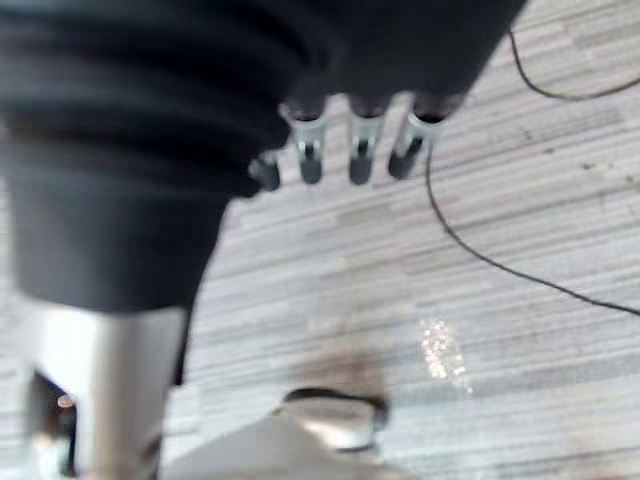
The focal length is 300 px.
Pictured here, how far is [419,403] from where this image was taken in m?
0.498

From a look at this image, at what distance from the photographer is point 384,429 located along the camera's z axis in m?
0.498

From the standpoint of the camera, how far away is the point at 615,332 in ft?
1.506

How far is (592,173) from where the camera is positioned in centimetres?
53.0

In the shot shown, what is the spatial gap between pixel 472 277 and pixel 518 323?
0.326ft

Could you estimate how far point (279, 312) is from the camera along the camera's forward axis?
2.003 feet

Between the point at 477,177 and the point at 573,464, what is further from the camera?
the point at 477,177

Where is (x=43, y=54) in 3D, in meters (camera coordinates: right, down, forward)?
(-0.056, -0.042, 0.062)

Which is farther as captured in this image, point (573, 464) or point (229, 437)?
point (573, 464)

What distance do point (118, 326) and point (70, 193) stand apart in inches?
1.84

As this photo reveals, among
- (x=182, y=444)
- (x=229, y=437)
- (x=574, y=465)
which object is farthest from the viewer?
(x=182, y=444)

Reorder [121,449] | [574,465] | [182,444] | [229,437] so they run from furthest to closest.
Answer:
[182,444], [574,465], [229,437], [121,449]

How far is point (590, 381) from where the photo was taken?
1.474ft

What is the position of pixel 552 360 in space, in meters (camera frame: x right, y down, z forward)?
(0.377, 0.170, 0.470)

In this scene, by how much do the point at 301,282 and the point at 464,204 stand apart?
35.1 cm

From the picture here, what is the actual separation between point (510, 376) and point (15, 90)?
609mm

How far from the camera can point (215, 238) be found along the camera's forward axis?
4.29 inches

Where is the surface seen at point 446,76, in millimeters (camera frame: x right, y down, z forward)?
(28, -36, 62)

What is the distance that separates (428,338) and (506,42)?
671 millimetres

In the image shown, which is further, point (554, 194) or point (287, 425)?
point (554, 194)

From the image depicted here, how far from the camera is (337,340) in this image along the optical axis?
1.846ft

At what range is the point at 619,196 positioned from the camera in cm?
50.8

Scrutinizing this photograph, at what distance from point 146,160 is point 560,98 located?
2.600 ft
